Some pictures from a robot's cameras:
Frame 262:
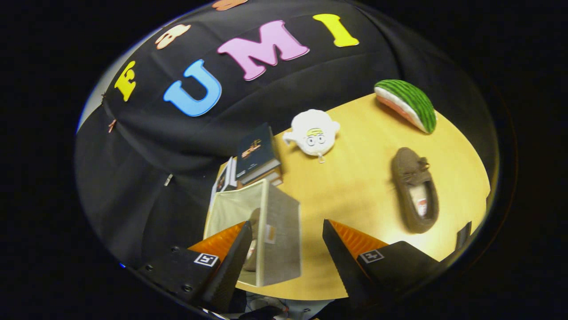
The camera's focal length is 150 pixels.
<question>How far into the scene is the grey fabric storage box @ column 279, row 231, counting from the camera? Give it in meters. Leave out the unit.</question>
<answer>0.277</answer>
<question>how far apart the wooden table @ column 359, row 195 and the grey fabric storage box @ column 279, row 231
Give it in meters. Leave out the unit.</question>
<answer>0.221</answer>
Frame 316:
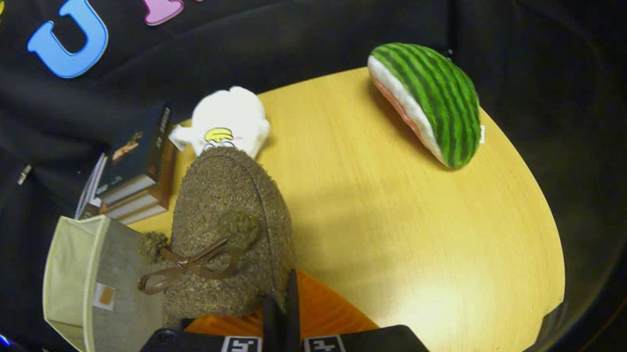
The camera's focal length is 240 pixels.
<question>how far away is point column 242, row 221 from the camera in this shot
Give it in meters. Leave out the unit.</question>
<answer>0.121</answer>
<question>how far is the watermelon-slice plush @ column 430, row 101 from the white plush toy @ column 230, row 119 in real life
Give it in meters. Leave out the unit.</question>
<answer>0.324</answer>
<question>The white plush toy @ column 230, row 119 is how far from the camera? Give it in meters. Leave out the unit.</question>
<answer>0.402</answer>
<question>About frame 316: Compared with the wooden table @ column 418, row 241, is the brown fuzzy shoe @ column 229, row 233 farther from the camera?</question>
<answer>no</answer>
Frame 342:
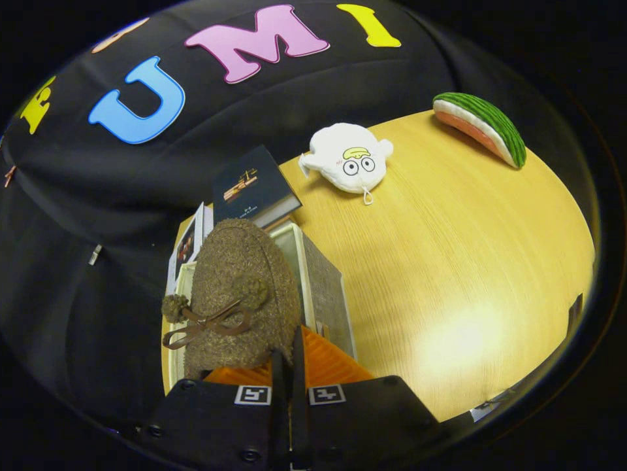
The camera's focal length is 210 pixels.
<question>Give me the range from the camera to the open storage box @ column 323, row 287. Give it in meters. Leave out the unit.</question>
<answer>0.228</answer>
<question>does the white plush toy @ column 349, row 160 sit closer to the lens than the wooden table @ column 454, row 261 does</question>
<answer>no</answer>
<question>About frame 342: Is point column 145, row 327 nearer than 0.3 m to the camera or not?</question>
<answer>no</answer>
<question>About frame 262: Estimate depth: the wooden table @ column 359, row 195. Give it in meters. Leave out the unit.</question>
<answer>0.336</answer>
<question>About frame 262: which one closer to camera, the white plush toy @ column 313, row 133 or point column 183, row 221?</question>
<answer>white plush toy @ column 313, row 133</answer>
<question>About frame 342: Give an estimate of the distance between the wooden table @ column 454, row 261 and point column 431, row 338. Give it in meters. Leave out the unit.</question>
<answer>0.137</answer>
